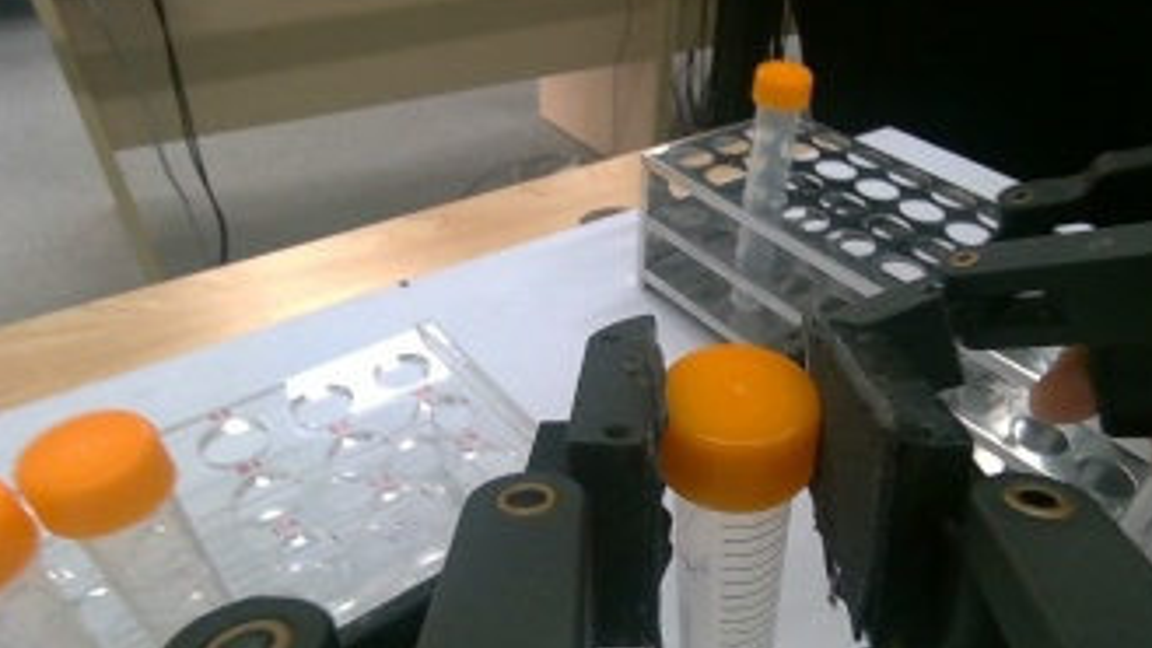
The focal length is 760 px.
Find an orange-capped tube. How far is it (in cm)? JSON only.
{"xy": [740, 439], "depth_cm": 8.9}
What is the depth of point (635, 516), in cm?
7.8
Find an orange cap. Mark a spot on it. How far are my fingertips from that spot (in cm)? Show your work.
Where the fingertips would meet: at (722, 385), depth ≈ 11.2 cm
Orange cap: at (96, 467), depth ≈ 12.4 cm
Forward = object depth - fingertip depth = 12.4 - 11.2 = 1.2 cm
Right of the fingertips ≈ -10.1 cm
Down from the fingertips ≈ 1.4 cm
Total distance = √(forward² + right² + down²) = √(1.2² + (-10.1)² + 1.4²) = 10.3 cm
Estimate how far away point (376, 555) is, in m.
0.178
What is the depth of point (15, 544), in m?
0.119
